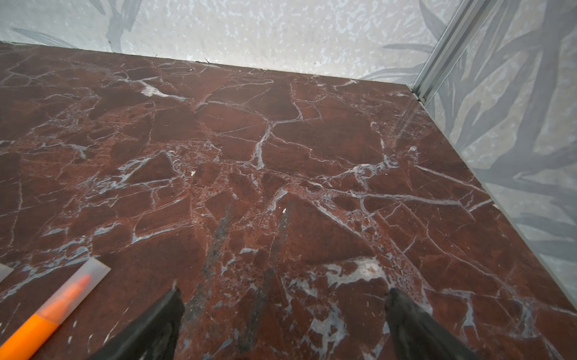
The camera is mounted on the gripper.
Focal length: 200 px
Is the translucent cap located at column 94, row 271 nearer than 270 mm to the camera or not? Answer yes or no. Yes
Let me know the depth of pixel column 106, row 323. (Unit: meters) 0.132
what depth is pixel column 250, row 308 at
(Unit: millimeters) 147
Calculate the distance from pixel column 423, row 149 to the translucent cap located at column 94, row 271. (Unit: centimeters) 36.7
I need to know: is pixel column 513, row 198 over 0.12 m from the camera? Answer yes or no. Yes
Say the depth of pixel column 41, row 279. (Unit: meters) 0.143
